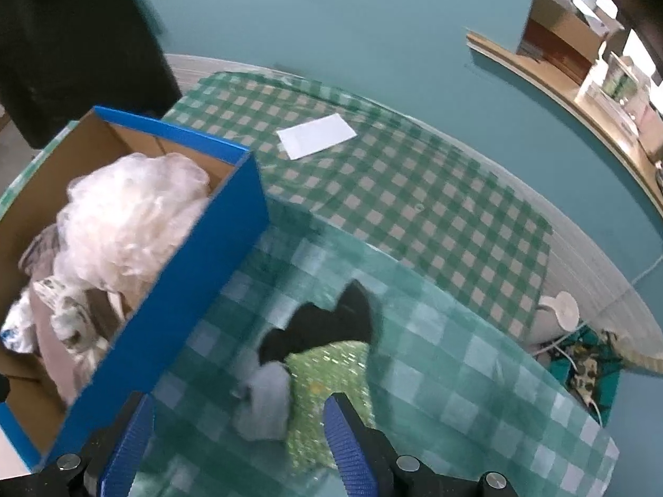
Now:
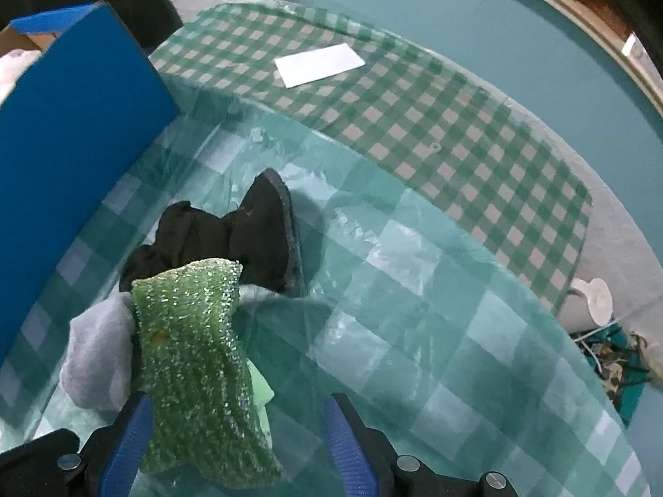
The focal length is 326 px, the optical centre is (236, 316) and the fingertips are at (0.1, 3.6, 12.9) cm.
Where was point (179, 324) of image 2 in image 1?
[332, 379]
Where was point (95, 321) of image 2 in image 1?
[271, 381]
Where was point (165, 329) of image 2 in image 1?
[321, 382]
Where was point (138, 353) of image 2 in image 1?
[294, 398]
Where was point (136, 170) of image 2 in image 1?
[245, 268]
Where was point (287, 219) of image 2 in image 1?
[370, 312]
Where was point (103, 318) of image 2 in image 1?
[276, 379]
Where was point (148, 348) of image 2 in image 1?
[307, 394]
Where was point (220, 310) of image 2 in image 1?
[360, 370]
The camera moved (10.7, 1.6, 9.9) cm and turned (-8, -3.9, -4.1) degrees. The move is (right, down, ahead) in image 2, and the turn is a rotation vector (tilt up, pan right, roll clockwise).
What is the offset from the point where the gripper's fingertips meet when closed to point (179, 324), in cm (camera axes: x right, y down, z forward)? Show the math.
In image 1: (332, 379)
Lens distortion: small
Corrected for the turn = (332, 379) rotated by (8, 3.9, 4.1) degrees = (351, 341)
Shift in x = 351 - 179 = 172 px
Pixels from centre = 351 - 236 = 115 px
Depth = (focal length * move right - pixels from centre * move ahead) / shift = (326 * 10.7 - 115 * 9.9) / 172 = (3488.2 - 1138.5) / 172 = 2349.7 / 172 = 13.7 cm
Right of the camera = (x - centre x) * depth / focal length = (179 - 236) * 13.7 / 326 = -2.4 cm
Down from the camera = (y - centre y) * depth / focal length = (324 - 316) * 13.7 / 326 = 0.3 cm
Offset = (right, down, depth) - fingertips = (-2.4, 0.3, 13.7) - (0.1, 3.6, 12.9) = (-2.5, -3.3, 0.8) cm
Would closing now pinch that exact spot? no
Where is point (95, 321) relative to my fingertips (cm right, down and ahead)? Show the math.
In image 1: (271, 381)
Lens distortion: small
Corrected for the turn = (271, 381) rotated by (8, 3.9, 4.1) degrees = (290, 338)
Shift in x = 290 - 95 = 195 px
Pixels from centre = 290 - 236 = 54 px
Depth = (focal length * move right - pixels from centre * move ahead) / shift = (326 * 10.7 - 54 * 9.9) / 195 = (3488.2 - 534.6) / 195 = 2953.6 / 195 = 15.1 cm
Right of the camera ~ -7.0 cm
Down from the camera ~ 0.3 cm
Offset = (right, down, depth) - fingertips = (-7.0, 0.3, 15.1) - (0.1, 3.6, 12.9) = (-7.1, -3.3, 2.2) cm
Would closing now pinch that exact spot? no
